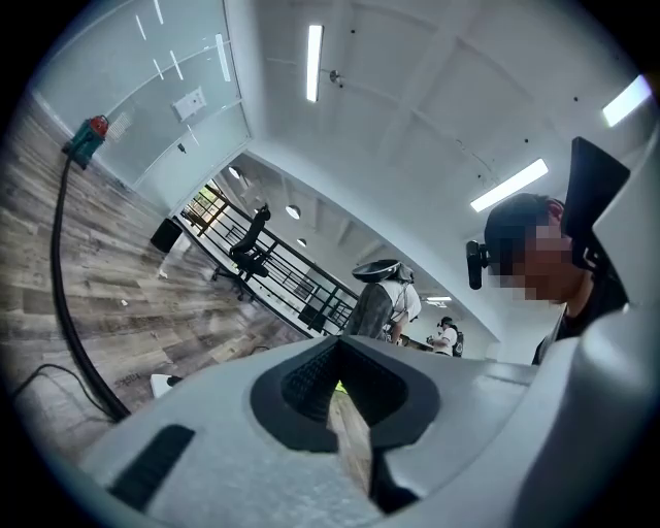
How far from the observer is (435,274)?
2.839 metres

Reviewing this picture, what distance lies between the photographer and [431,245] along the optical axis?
2973 mm

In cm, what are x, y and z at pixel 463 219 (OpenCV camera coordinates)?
(290.7, -94.7, 276.0)

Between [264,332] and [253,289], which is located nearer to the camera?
[264,332]

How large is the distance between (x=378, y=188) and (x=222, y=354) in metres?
3.536

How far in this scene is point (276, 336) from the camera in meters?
1.447

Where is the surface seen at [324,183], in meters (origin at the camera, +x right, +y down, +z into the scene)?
(-0.146, -1.568, 2.884)

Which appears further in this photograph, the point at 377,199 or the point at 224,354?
the point at 377,199

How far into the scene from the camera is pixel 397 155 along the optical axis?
2.668 meters

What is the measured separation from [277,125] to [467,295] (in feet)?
19.661

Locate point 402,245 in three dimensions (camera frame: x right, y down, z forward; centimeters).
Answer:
(137.5, -31.1, 284.6)

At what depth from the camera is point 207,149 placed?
2020 mm

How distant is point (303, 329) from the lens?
227.2 cm

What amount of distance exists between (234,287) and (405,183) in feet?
12.746

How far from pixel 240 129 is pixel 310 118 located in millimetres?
1615

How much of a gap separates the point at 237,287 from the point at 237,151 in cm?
288.3

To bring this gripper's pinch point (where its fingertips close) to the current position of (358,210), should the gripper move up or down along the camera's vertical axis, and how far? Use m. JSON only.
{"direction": "up", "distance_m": 1.032}

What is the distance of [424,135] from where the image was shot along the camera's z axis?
2028 millimetres

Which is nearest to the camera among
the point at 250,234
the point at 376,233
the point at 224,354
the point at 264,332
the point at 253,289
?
the point at 224,354

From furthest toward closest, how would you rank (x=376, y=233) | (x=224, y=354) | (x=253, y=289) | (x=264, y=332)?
(x=376, y=233)
(x=253, y=289)
(x=264, y=332)
(x=224, y=354)

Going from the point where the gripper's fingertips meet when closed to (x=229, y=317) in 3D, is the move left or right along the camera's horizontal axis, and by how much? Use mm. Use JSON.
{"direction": "left", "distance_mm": 846}

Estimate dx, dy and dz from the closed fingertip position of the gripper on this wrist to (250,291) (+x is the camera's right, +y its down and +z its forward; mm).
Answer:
(-1213, 381, 2012)

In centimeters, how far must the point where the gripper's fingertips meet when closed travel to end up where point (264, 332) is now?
151.3

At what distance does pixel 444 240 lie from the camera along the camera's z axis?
3.035m

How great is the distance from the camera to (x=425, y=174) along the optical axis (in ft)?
8.624

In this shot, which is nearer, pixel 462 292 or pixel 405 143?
pixel 405 143

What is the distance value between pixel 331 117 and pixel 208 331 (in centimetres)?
409.2
